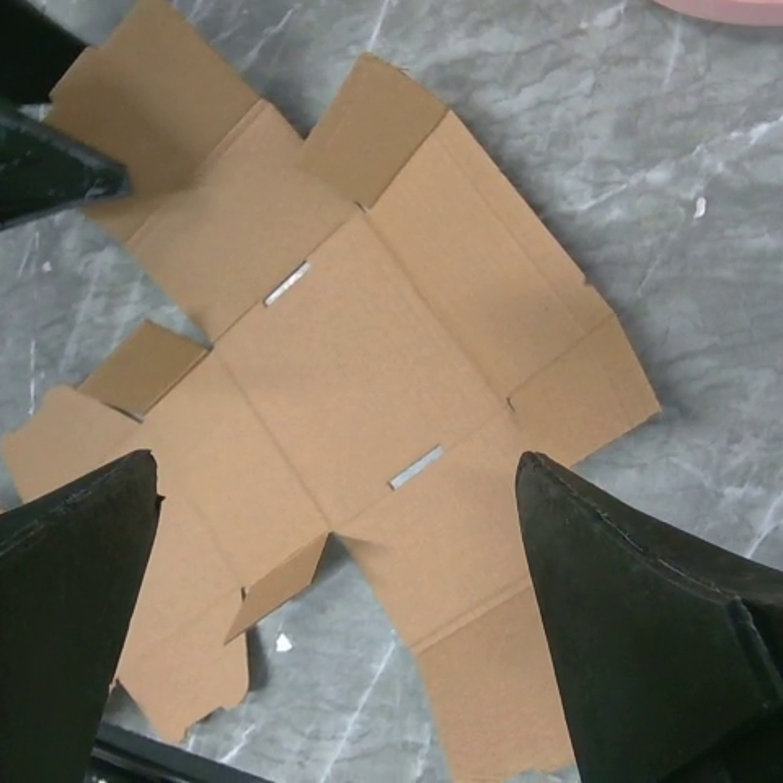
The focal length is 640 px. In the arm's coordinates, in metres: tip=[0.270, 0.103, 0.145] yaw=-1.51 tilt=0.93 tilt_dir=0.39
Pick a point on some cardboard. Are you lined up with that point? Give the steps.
Cardboard: at (408, 335)
Where the gripper would land if lowered vertically: (476, 425)
Gap right in the image ≈ -0.030 m
Gap up in the image ≈ 0.039 m
Image right, in the arm's axes = (cos(yaw), sin(yaw)) = (cos(-1.51), sin(-1.51)) = (0.061, -0.998)
Image up, in the arm's axes = (-sin(yaw), cos(yaw)) = (0.998, 0.061)
Move = gap right · image right + gap up · image up = -0.030 · (0.061, -0.998) + 0.039 · (0.998, 0.061) = (0.037, 0.032) m
Goal = tip + move = (0.270, 0.103) + (0.037, 0.032) = (0.307, 0.135) m
Distance to move = √(0.037² + 0.032²) = 0.049 m
Lined up (within 0.02 m)? 0.049 ≥ 0.02, so no
